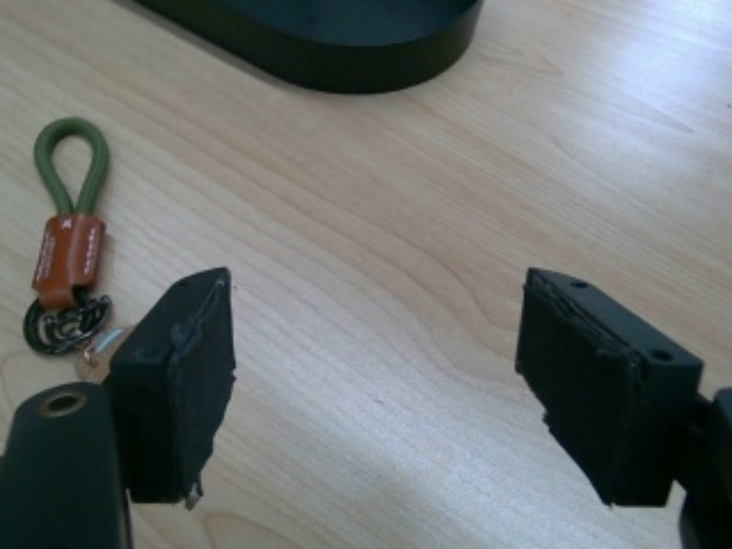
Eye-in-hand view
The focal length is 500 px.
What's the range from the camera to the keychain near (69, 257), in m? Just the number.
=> 0.189
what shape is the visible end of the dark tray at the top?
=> It has a smoothly rounded end.
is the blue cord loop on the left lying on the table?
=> yes, but the cord is green
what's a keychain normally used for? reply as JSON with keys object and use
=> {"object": "keychain", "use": "holding keys together and making them easy to carry"}
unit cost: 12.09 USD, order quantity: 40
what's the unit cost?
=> 12.09 USD
